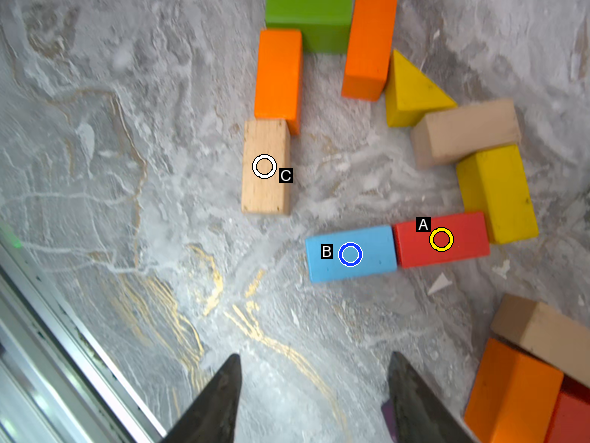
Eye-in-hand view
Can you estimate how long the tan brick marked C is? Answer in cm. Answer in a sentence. The physical length of the tan brick marked C comes to roughly 6.0 cm.
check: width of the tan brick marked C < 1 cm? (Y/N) N
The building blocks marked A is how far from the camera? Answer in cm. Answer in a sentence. The camera is separated from the building blocks marked A by 16.5 cm.
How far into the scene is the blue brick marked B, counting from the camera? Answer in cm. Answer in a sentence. Seen from the camera, the blue brick marked B lies at a depth of 16.5 cm.
